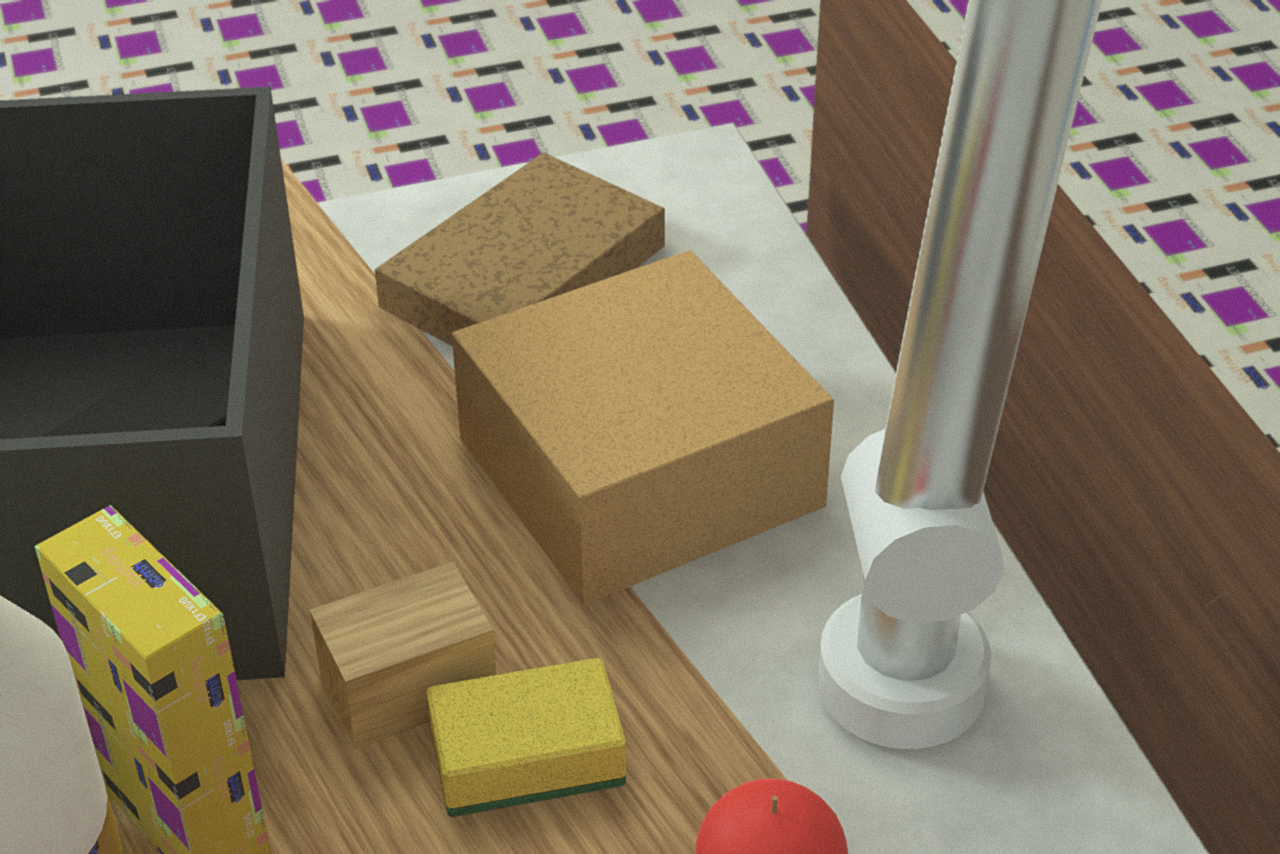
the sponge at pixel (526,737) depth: 1.017 m
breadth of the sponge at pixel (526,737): 0.065 m
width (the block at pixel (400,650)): 0.092 m
